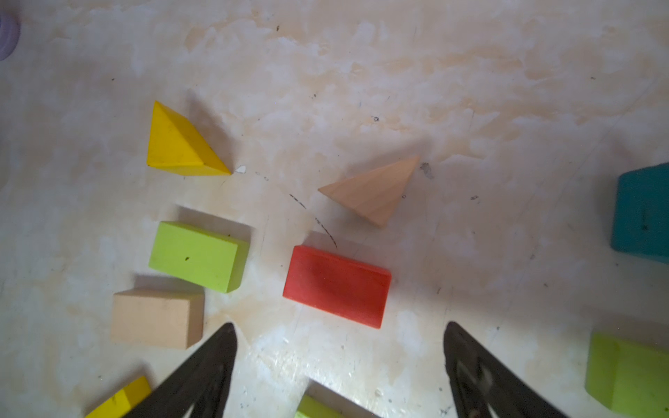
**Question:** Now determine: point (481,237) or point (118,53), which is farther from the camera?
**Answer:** point (118,53)

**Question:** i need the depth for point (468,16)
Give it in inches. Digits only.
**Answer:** 6.0

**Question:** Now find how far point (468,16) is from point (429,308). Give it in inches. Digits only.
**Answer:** 6.9

